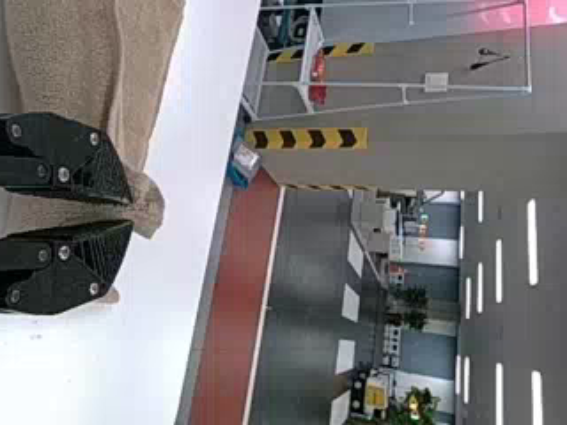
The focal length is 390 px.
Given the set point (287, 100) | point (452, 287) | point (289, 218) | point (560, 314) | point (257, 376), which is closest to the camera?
point (287, 100)

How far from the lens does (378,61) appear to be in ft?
7.98

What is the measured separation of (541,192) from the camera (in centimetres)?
263.1

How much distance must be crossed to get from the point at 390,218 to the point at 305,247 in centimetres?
480.4

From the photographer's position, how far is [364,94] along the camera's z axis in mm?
2371

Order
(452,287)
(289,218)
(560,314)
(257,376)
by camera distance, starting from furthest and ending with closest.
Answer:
(452,287) → (560,314) → (289,218) → (257,376)

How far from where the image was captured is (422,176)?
264.7 centimetres

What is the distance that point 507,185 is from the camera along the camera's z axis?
2583 millimetres

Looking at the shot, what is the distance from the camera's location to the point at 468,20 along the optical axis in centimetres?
224.3

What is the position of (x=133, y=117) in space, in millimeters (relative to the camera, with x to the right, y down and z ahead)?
(-170, -108, 426)

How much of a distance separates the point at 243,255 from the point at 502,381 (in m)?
6.73

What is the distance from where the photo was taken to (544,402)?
494.9cm

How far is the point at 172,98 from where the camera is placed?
51.3cm

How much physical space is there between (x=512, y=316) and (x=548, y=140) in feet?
19.12

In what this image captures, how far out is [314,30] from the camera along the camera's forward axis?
7.589ft

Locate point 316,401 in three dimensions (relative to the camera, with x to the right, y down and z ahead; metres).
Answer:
(0.425, 2.496, 5.107)

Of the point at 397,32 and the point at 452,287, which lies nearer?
the point at 397,32

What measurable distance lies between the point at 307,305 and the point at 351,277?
323.5 centimetres

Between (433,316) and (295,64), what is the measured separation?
14.01 m

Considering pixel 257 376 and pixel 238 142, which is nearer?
pixel 238 142

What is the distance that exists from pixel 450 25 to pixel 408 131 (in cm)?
70.0

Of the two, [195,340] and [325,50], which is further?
[325,50]

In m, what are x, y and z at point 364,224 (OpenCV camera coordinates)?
(1.525, 0.221, 7.461)
